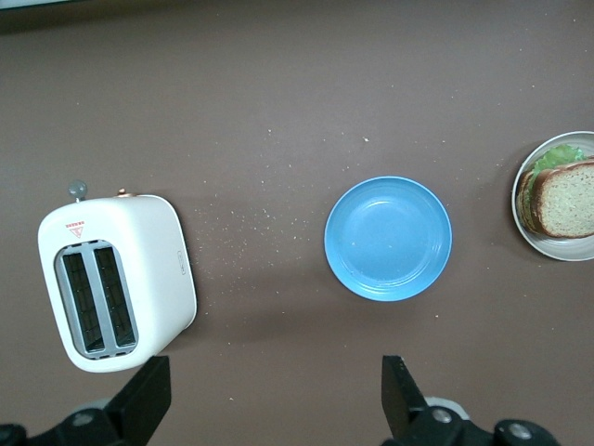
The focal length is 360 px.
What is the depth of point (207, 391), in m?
0.625
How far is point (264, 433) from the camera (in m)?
0.628
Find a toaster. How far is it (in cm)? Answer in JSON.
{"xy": [114, 253], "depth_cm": 44.0}
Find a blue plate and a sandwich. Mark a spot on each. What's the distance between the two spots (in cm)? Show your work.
Blue plate: pixel (388, 228), depth ≈ 57.8 cm
Sandwich: pixel (555, 190), depth ≈ 50.4 cm
Offset across the image ≈ 22.6 cm
Depth offset = 57.8 − 50.4 = 7.4 cm
Straight-line distance = √(offset across the image² + depth offset²) = √(22.6² + 7.4²) = 23.8 cm
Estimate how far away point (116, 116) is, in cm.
58.4
